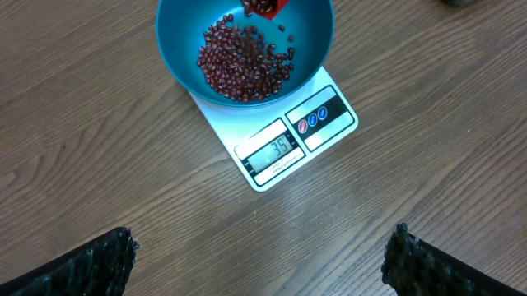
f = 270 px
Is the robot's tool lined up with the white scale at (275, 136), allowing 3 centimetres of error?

No.

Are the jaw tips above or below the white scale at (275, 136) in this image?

Below.

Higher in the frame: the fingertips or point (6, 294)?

The fingertips.

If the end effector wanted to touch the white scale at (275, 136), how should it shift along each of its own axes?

Right 1.3 centimetres, down 5.3 centimetres, forward 22.0 centimetres.

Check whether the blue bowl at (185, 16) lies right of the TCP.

No.

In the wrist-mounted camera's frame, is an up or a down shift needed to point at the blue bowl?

Up.

